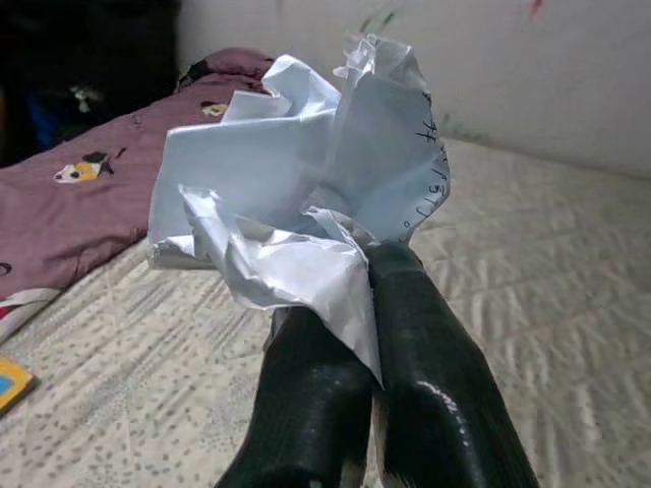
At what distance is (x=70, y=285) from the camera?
62.6 centimetres

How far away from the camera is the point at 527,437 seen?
1.619 feet

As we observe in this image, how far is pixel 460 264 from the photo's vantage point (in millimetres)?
757

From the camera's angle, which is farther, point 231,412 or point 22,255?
point 22,255

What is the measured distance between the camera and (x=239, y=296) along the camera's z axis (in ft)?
0.211

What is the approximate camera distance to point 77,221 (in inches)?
28.49

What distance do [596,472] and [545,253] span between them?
0.439 m

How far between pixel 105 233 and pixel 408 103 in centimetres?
71.6

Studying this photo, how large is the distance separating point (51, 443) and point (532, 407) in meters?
0.561

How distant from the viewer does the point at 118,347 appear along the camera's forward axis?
547 mm

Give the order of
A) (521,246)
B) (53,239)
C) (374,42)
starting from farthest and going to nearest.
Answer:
(521,246)
(53,239)
(374,42)

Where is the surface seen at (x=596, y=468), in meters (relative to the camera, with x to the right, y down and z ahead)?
(0.309, 0.258, 0.472)

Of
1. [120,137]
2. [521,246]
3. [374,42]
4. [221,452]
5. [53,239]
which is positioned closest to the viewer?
[374,42]

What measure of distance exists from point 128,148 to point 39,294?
483 millimetres

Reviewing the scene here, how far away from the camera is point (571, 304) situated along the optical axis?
2.290 ft

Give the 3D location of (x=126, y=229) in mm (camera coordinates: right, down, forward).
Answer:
(-343, -20, 720)

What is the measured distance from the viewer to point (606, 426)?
51.7 cm

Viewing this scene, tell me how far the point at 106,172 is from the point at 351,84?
921 mm

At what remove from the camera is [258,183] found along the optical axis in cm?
9.4

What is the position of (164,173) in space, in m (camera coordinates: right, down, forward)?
(-0.035, -0.015, 0.090)

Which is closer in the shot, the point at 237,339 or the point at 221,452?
the point at 221,452

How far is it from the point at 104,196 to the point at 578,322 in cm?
87.1

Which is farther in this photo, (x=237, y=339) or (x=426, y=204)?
(x=237, y=339)
